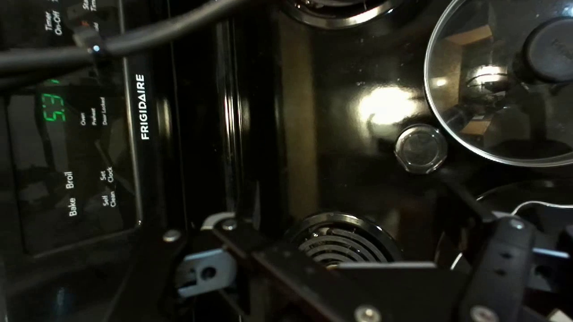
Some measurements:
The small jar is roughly 4 centimeters across.
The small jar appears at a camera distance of 29 centimeters.
